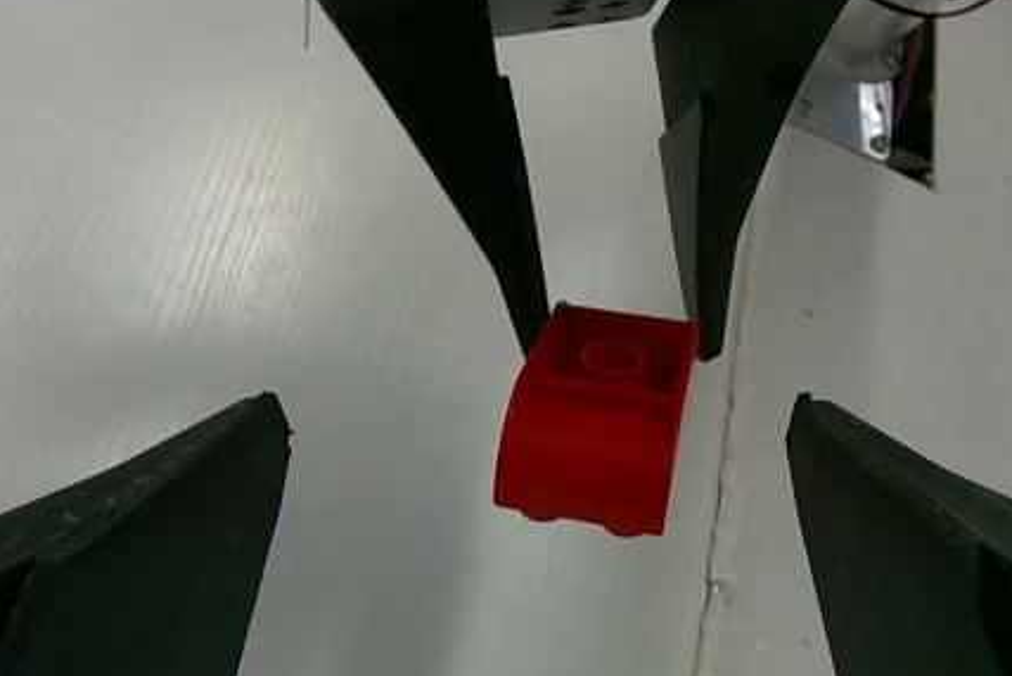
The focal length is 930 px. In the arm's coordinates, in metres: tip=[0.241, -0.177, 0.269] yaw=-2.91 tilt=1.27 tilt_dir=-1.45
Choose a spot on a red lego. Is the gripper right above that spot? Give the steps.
Red lego: pixel (600, 392)
Where the gripper would land: (495, 455)
Offset right in the picture ~ 0.019 m
Offset up in the picture ~ 0.012 m
Picture right, in the arm's axes = (cos(yaw), sin(yaw)) = (cos(-2.91), sin(-2.91)) = (-0.973, -0.230)
Picture up, in the arm's axes = (-sin(yaw), cos(yaw)) = (0.230, -0.973)
Move = offset right * picture right + offset up * picture up = 0.019 * (-0.973, -0.230) + 0.012 * (0.230, -0.973) = (-0.016, -0.016) m
Target = tip + move = (0.241, -0.177) + (-0.016, -0.016) = (0.225, -0.193) m
Distance to move = sqrt((-0.016)**2 + (-0.016)**2) = 0.023 m
Lined up (within 0.02 m)? 0.023 >= 0.02, so no
